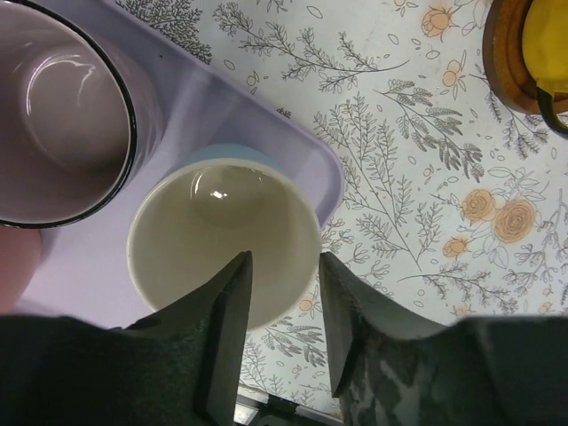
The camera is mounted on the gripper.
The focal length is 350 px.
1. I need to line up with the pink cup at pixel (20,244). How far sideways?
Just about 15.8 centimetres to the left.
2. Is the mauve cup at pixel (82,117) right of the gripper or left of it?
Left!
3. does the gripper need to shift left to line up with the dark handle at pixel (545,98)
Nope.
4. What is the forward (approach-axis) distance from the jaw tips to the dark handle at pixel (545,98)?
12.3 centimetres forward.
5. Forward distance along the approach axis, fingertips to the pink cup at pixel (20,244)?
Around 3.6 centimetres forward.
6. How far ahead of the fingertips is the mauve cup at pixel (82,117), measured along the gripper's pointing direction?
Close to 10.3 centimetres.
